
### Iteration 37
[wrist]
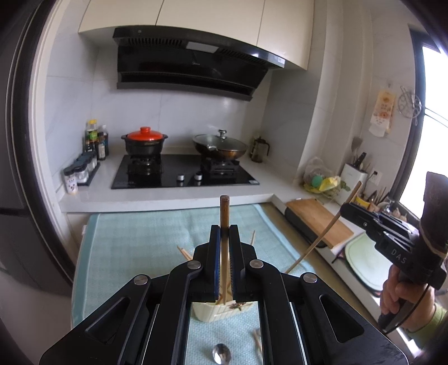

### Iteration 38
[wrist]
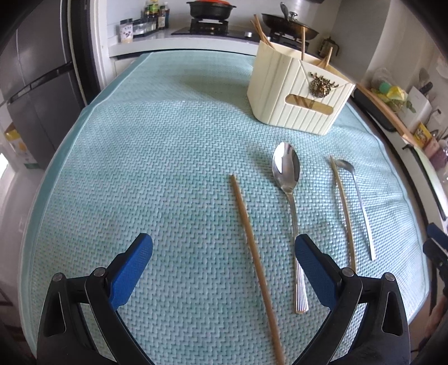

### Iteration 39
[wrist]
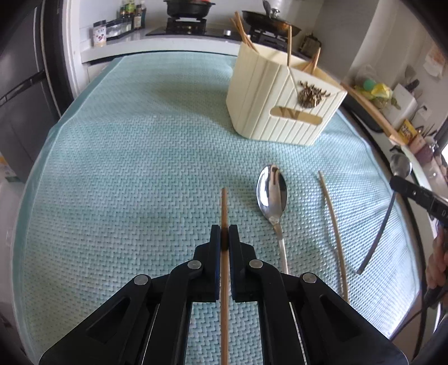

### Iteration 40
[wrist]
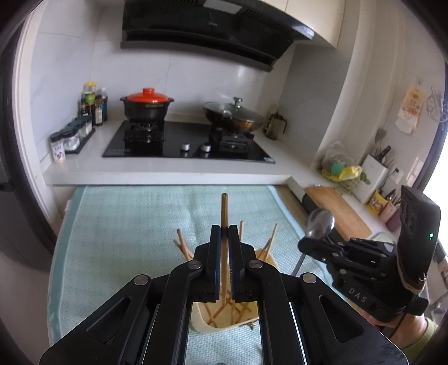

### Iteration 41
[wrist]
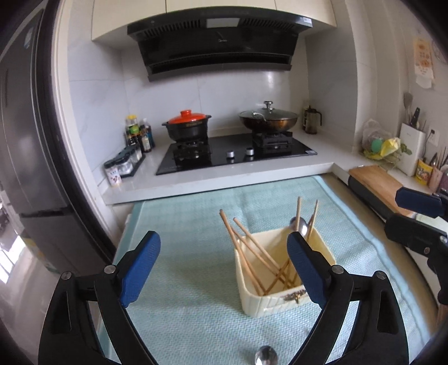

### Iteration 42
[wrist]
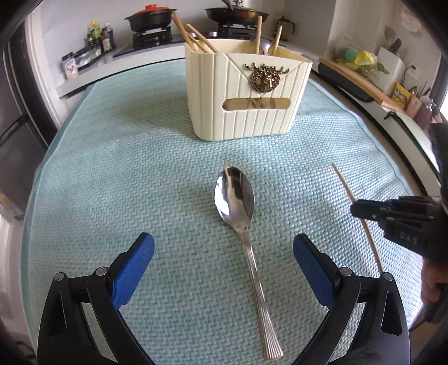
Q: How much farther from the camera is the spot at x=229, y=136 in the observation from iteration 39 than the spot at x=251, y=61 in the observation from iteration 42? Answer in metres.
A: 0.103 m
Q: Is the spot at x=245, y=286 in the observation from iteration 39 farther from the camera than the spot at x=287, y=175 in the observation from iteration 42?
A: no
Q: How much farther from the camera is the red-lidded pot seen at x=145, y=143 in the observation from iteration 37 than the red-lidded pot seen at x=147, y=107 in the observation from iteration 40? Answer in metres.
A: 0.150 m
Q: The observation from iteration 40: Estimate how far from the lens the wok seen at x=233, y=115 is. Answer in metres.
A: roughly 0.700 m
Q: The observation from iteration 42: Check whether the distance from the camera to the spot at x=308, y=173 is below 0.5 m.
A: yes
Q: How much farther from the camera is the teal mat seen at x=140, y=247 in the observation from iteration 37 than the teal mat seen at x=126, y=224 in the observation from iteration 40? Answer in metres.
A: 0.088 m
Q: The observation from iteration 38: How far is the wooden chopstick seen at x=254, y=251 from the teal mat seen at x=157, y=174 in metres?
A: roughly 0.137 m
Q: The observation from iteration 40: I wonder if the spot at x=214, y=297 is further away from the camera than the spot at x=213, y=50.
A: no
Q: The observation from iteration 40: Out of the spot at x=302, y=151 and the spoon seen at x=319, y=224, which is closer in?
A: the spoon seen at x=319, y=224
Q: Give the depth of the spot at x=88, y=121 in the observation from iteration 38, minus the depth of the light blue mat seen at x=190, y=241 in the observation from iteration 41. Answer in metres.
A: -0.240 m
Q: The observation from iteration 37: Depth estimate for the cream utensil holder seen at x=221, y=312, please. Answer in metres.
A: roughly 0.311 m
